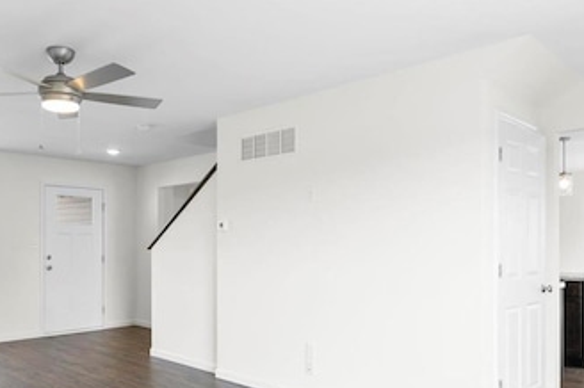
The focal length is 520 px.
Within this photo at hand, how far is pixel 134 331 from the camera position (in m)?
7.20

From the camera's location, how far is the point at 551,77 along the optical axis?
4053 mm

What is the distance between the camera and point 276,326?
14.7 feet

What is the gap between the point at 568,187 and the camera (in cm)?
737

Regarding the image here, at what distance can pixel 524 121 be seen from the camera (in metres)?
4.14

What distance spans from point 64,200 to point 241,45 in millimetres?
4826

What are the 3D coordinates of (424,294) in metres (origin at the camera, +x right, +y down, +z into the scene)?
(0.87, 0.70, 3.71)

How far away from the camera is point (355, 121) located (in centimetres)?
415

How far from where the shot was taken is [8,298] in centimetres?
615

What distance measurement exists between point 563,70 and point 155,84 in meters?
2.82

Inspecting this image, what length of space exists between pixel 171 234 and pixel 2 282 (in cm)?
250

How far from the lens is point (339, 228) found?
4.15m

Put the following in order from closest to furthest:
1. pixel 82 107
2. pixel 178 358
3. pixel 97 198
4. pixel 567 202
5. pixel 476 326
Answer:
1. pixel 476 326
2. pixel 82 107
3. pixel 178 358
4. pixel 97 198
5. pixel 567 202

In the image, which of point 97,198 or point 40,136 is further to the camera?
point 97,198

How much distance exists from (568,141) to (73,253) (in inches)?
256

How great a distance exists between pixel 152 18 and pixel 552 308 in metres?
3.64

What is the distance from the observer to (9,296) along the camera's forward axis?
616cm

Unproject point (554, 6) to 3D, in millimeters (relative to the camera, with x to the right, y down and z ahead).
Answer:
(1288, -930, 3053)

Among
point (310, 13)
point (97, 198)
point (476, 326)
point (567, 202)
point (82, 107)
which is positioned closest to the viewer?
point (310, 13)

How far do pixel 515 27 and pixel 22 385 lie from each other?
15.0 feet

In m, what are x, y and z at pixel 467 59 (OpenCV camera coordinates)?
(1.06, -0.82, 3.65)

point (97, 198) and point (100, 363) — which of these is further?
point (97, 198)

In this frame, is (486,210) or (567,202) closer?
(486,210)
